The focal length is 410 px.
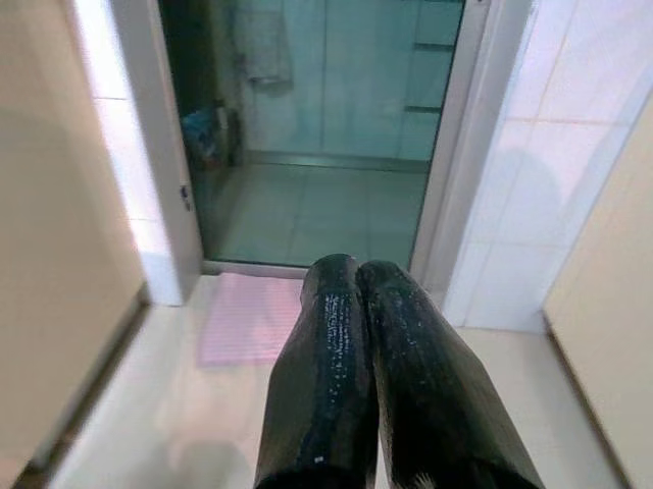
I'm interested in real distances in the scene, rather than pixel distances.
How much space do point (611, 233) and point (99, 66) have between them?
95.7 centimetres

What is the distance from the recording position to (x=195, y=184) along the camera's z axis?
1028 millimetres

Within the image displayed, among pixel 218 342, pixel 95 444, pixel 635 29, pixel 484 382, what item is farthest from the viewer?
pixel 218 342

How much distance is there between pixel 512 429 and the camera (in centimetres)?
6.0

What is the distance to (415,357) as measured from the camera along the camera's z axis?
6.2 centimetres

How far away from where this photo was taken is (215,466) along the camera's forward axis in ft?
2.470

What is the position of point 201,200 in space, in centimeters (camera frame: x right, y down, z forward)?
(-32.5, -10.4, 107.5)

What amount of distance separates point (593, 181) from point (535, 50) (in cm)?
27.1

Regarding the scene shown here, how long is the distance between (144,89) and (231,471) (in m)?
0.733

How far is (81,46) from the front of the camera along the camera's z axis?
70.0 cm

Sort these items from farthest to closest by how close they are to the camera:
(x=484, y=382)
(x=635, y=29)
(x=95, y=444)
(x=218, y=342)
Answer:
(x=218, y=342)
(x=95, y=444)
(x=635, y=29)
(x=484, y=382)

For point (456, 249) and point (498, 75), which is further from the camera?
point (456, 249)

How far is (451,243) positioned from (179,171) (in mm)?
639

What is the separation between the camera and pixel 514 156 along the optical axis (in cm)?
74.2

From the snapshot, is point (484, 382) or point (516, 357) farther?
point (516, 357)

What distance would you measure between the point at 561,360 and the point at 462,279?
0.958 feet

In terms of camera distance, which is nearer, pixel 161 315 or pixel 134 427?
pixel 134 427

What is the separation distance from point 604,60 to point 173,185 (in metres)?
0.846

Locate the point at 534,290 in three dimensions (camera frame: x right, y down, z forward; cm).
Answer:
(45.8, 11.2, 90.4)

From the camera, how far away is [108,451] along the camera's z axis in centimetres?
76.1

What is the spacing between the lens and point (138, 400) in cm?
83.8

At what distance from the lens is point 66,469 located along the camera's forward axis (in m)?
0.733

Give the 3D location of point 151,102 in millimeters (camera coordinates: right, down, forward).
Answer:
(-344, -271, 810)
